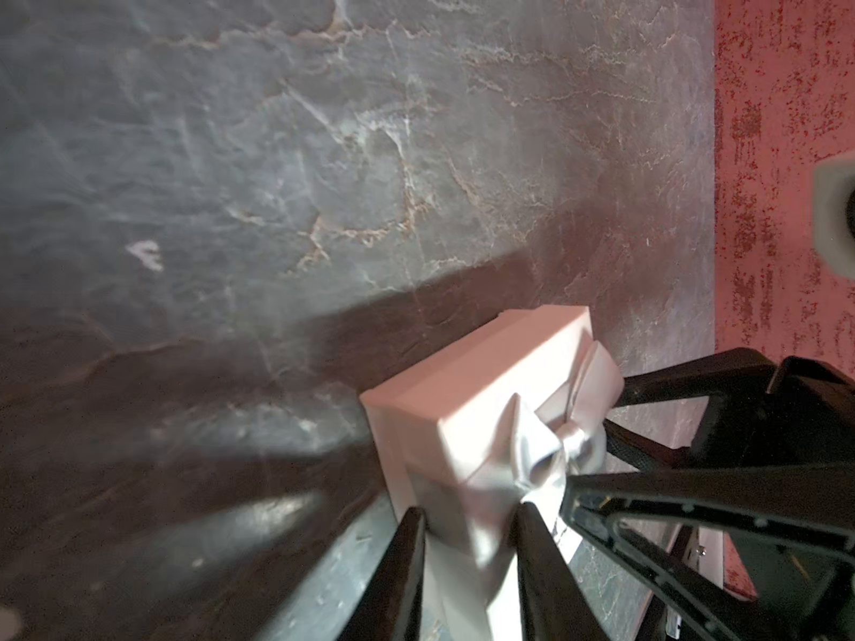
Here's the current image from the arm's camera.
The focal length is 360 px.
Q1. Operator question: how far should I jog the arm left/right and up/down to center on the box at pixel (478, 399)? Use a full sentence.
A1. Depth aside, aligning with the box at pixel (478, 399) needs a move of 0 cm right and 3 cm up.

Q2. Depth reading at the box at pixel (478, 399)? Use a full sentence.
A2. The z-distance from the camera to the box at pixel (478, 399) is 9 cm.

